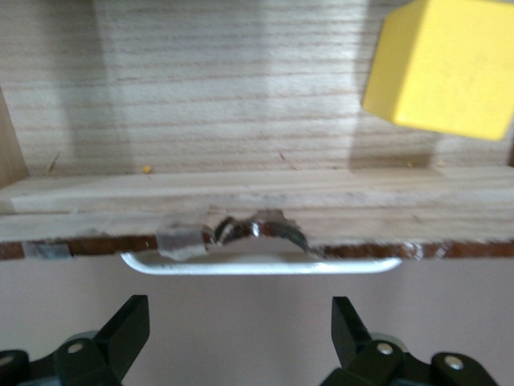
[request] Depth to the yellow block, please. Use a full sentence.
[reply] From the viewpoint of this photo, the yellow block is 12.2 cm away.
[request] Move the end effector until it points at the yellow block — how far in each direction, sideways and vertical? Use a full sentence.
[reply] You point straight at the yellow block after moving 8.2 cm right and 11.3 cm up.
